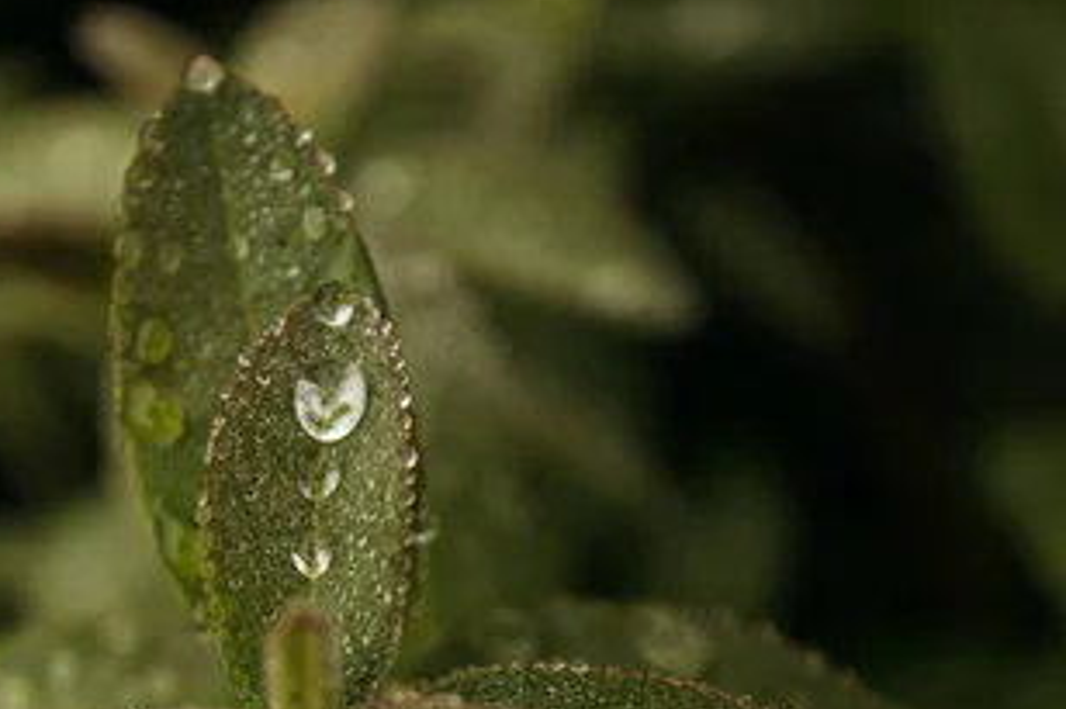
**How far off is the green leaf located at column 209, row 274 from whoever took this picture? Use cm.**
Looks like 18.5 centimeters.

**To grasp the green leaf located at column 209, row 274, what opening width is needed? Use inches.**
0.6 inches

